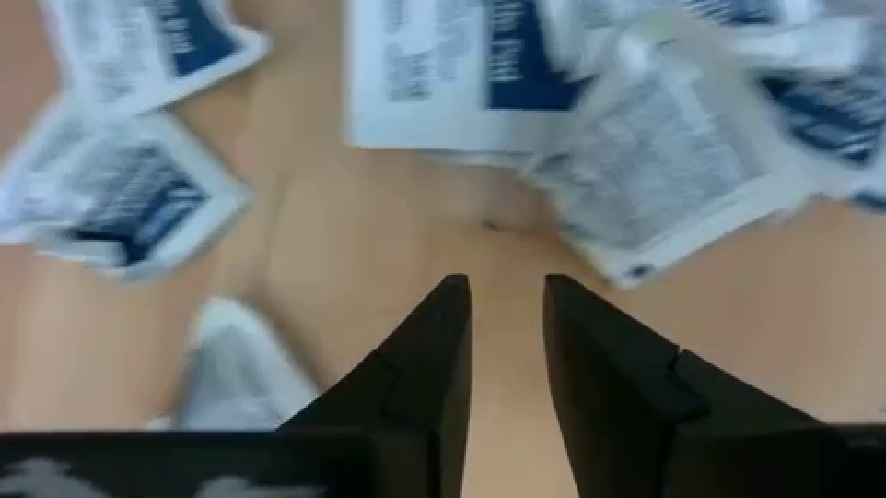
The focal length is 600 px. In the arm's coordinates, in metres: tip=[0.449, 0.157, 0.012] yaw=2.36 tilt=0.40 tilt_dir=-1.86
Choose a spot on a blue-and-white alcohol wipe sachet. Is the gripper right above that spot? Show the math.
Blue-and-white alcohol wipe sachet: pixel (148, 35)
Where the gripper would land: (528, 298)
Offset right in the picture ≈ -0.081 m
Offset up in the picture ≈ 0.055 m
Picture right, in the arm's axes = (cos(yaw), sin(yaw)) = (cos(2.36), sin(2.36)) = (-0.710, 0.704)
Picture up, in the arm's axes = (-sin(yaw), cos(yaw)) = (-0.704, -0.710)
Move = offset right × picture right + offset up × picture up = -0.081 × (-0.710, 0.704) + 0.055 × (-0.704, -0.710) = (0.019, -0.096) m
Target = tip + move = (0.449, 0.157) + (0.019, -0.096) = (0.468, 0.061) m
Length of the move = √(0.019² + (-0.096)²) = 0.098 m
Lined up (within 0.02 m)? 0.098 ≥ 0.02, so no
